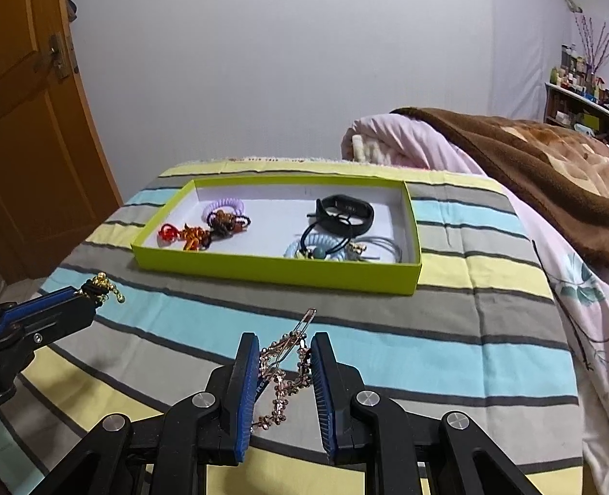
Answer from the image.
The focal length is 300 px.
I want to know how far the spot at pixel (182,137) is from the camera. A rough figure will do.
~122 centimeters
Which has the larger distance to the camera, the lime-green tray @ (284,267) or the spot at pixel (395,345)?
the lime-green tray @ (284,267)
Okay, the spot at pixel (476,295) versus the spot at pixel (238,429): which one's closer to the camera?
the spot at pixel (238,429)
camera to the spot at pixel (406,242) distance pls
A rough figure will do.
~29 centimeters
